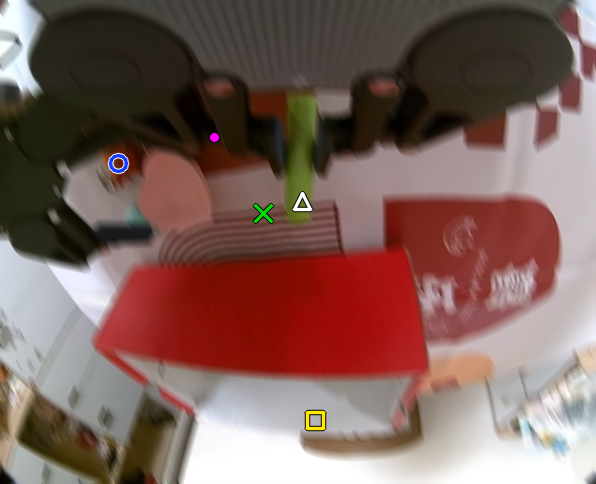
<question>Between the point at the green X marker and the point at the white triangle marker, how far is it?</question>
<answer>6.8 centimeters</answer>
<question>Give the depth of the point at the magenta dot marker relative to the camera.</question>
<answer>9.3 centimeters</answer>
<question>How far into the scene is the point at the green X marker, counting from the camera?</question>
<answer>22.6 centimeters</answer>
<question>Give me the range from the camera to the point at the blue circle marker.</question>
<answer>19.5 centimeters</answer>
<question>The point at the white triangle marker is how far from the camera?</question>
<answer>16.5 centimeters</answer>
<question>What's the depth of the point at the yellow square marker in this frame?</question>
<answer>29.6 centimeters</answer>
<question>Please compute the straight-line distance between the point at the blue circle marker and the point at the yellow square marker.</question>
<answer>35.6 centimeters</answer>
